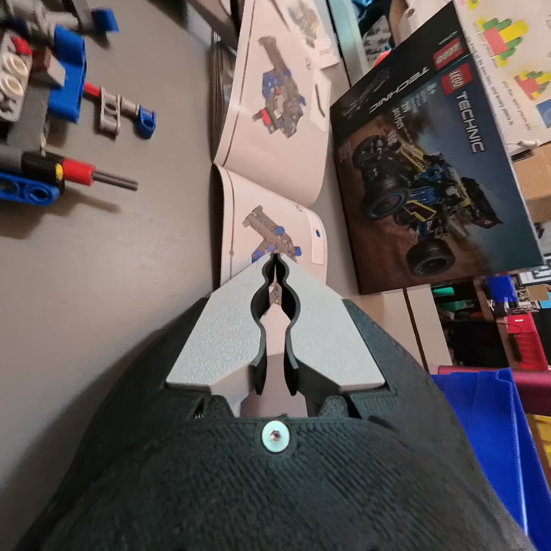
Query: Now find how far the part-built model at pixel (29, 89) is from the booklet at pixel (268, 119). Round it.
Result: ~0.13 m
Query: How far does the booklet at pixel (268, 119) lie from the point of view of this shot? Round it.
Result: ~0.17 m
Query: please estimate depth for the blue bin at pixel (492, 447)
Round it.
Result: ~0.15 m
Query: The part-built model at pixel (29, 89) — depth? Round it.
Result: ~0.08 m
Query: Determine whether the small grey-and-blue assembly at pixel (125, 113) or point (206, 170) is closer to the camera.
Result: the small grey-and-blue assembly at pixel (125, 113)
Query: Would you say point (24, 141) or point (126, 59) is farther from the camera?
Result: point (126, 59)
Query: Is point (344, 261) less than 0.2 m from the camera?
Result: no
